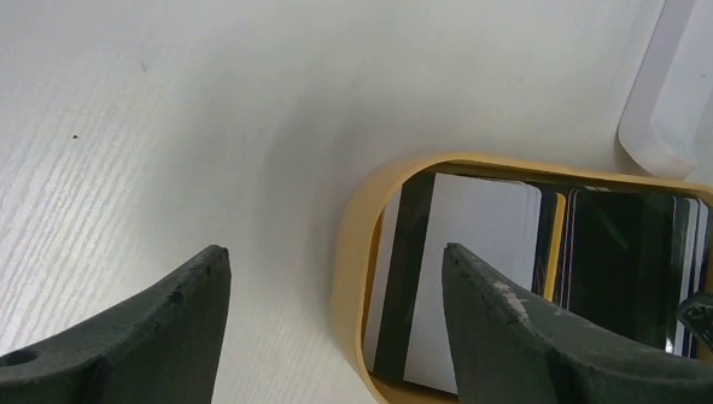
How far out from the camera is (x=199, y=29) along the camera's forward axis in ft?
0.66

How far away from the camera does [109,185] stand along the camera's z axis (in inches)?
7.61

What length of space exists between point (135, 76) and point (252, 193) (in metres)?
0.06

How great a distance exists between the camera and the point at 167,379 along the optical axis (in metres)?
0.09

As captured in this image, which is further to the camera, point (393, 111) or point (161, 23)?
point (393, 111)

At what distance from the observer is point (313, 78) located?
21.6 cm

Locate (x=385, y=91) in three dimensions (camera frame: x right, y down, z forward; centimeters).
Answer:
(1.2, -4.8, 22.7)

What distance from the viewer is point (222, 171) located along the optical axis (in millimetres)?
207

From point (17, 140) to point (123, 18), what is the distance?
0.06 m

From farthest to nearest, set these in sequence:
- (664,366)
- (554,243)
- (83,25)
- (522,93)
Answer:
(522,93), (554,243), (83,25), (664,366)

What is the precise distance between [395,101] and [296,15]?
5.6 cm

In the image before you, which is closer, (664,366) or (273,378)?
(664,366)

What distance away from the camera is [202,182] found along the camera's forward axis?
204mm

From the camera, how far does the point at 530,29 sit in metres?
0.25

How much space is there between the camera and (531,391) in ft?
0.26

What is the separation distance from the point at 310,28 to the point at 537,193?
0.376ft

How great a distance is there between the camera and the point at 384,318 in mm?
217

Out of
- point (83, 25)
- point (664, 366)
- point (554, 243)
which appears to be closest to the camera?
point (664, 366)

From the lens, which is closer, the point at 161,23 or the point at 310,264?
the point at 161,23

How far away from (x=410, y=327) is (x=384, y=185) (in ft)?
0.20

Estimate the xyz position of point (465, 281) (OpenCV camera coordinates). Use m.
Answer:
(0.025, 0.018, 0.120)

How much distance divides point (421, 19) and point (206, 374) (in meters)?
0.18

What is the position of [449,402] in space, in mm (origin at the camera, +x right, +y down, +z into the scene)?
(37, 79, 209)
